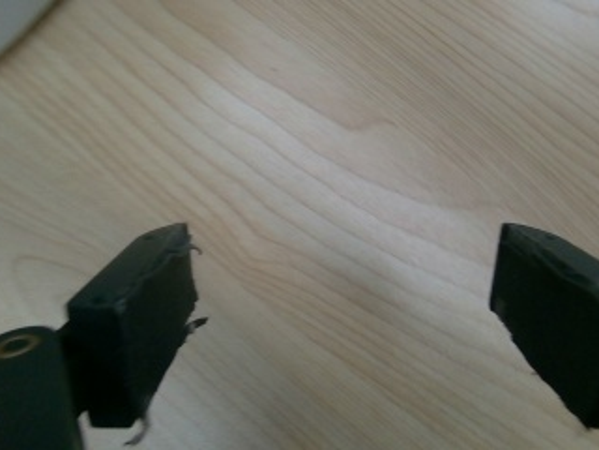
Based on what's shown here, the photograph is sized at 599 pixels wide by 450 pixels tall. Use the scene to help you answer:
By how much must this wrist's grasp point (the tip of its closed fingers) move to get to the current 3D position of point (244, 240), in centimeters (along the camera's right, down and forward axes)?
(-3.2, -0.1, 4.0)

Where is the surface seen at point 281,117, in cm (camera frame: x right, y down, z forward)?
(-0.7, -4.1, 15.6)

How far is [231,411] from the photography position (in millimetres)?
146

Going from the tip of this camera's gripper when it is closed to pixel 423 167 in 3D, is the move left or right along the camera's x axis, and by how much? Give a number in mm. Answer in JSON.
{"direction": "right", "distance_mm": 36}

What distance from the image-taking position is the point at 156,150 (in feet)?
0.507

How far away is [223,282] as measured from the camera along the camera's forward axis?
150 mm

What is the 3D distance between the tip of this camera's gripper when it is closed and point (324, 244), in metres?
0.040

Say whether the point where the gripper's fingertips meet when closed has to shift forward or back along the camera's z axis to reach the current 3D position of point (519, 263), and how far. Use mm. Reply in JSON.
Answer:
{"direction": "back", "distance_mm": 29}

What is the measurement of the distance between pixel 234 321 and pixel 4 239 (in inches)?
3.53

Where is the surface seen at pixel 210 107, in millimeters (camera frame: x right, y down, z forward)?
(-34, -45, 156)

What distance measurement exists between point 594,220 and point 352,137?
100 millimetres

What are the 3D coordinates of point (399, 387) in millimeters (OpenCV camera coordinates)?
(37, 59, 148)

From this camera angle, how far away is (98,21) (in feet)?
0.521

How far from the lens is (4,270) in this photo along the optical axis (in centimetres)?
15.0

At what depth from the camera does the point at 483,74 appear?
160mm

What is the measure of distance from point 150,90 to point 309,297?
9.9cm

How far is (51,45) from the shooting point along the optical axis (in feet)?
0.517

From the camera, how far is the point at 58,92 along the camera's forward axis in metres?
0.156

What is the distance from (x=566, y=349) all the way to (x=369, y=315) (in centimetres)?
8.3

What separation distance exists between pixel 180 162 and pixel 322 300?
7.4 cm

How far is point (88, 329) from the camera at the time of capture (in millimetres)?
65

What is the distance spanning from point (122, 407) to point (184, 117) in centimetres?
11.4
